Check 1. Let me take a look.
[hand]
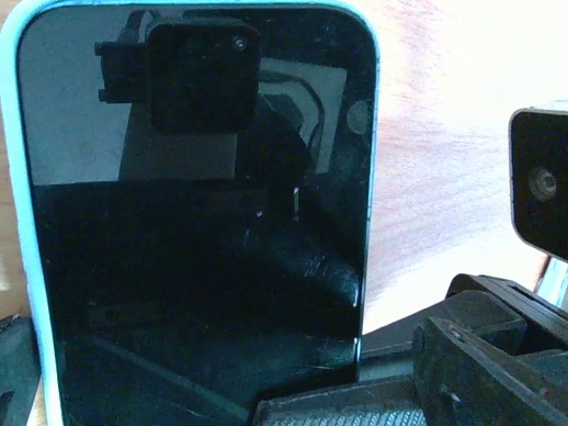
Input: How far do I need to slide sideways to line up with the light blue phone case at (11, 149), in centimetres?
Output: left 3.9
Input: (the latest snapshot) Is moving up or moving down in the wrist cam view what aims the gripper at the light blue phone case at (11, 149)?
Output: up
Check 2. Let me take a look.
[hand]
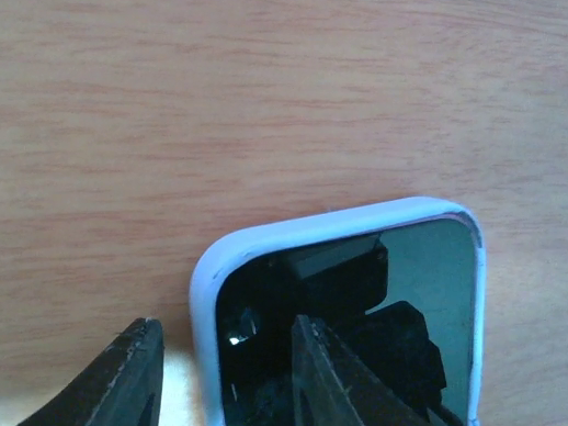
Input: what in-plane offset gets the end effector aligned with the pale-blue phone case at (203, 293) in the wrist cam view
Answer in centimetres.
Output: left 0.5, up 1.5
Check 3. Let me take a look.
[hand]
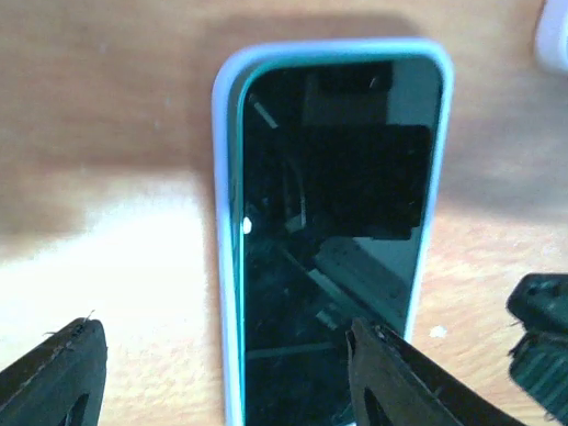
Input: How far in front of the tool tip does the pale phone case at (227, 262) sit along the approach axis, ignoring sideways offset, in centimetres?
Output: 3.9
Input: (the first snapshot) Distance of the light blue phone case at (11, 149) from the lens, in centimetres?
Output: 7.8
